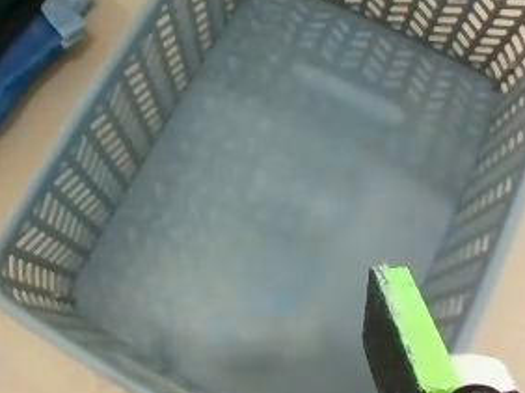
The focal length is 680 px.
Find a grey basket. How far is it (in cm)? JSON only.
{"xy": [315, 112], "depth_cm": 46.1}
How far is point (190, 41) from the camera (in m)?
0.437
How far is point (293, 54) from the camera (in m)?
0.477
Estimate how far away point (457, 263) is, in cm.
36.4
